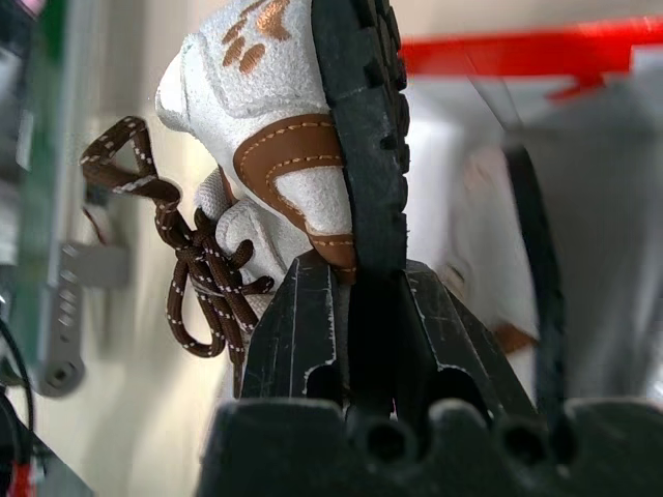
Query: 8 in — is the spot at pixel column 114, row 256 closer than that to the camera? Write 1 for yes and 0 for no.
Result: 0
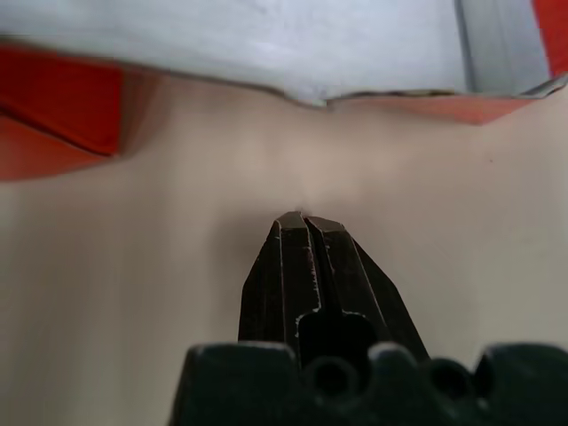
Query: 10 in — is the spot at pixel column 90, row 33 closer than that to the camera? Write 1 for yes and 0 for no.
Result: 1
